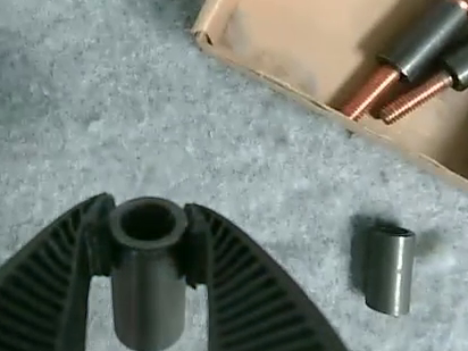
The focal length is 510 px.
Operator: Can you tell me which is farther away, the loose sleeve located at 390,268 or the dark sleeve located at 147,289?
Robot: That's the loose sleeve.
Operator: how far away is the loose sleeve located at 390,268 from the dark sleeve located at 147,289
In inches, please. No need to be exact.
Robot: They're about 6 inches apart.
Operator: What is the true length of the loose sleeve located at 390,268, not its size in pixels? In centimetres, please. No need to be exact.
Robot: Estimated 4 centimetres.
